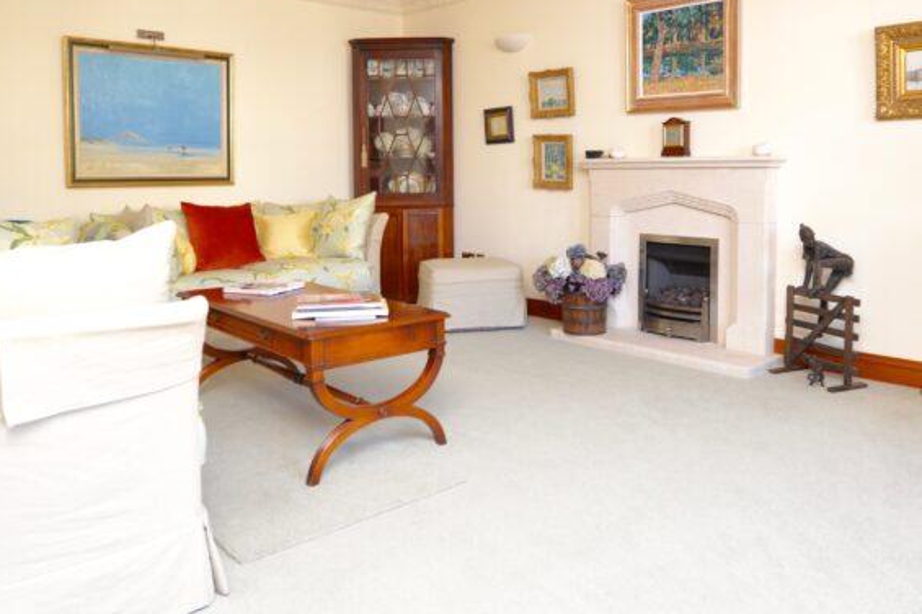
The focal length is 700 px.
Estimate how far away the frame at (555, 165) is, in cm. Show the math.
Opposite edges: (553, 133), (553, 190)
True span ≈ 39.1 cm
Span in pixels = 190 - 133 = 57 px
Depth = focal length · true span / span in pixels = 700 · 39.1 / 57 = 480.2 cm
